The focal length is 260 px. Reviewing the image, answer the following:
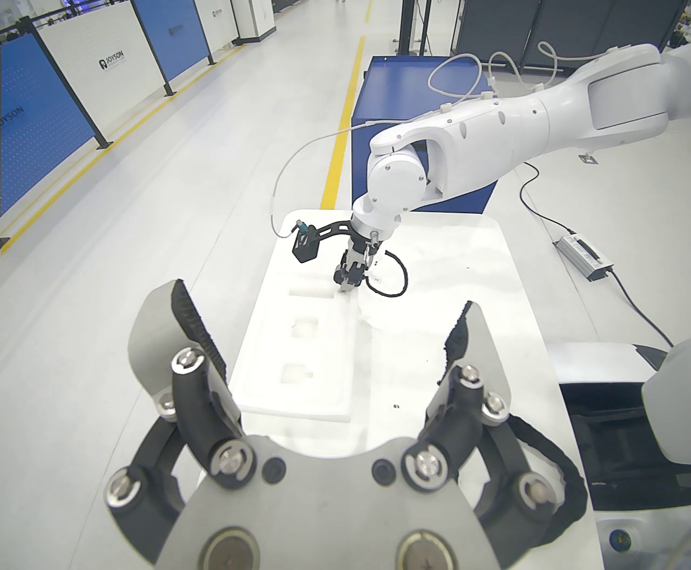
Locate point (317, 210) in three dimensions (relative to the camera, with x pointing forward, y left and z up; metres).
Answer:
(0.767, 0.041, 0.234)

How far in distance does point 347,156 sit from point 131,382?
2.040m

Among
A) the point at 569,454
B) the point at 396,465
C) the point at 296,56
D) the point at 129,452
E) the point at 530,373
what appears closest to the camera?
the point at 396,465

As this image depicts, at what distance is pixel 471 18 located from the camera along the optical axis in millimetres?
2761

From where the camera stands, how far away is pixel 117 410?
3.349 ft

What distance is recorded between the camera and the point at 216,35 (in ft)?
13.656

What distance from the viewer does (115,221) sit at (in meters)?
1.800

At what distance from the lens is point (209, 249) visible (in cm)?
155.2

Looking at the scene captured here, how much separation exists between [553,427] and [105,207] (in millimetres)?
2760

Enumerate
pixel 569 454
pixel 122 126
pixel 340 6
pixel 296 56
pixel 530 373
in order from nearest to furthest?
pixel 569 454 → pixel 530 373 → pixel 122 126 → pixel 296 56 → pixel 340 6

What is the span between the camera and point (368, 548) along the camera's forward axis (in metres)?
0.047

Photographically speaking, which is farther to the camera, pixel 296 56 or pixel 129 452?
pixel 296 56

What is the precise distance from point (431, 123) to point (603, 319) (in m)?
1.447

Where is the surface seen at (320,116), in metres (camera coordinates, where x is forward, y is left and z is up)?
(2.540, 0.100, 1.738)

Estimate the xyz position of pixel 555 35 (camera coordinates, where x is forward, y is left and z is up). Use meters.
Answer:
(2.650, -2.656, 3.009)

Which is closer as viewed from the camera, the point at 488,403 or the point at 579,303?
the point at 488,403

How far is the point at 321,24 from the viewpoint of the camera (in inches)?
214.74

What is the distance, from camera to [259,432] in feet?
1.388

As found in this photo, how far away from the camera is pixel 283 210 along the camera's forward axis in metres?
1.713

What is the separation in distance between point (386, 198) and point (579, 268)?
1556 millimetres

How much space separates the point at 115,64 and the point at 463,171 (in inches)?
162.81

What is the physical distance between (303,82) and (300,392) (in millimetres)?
3933
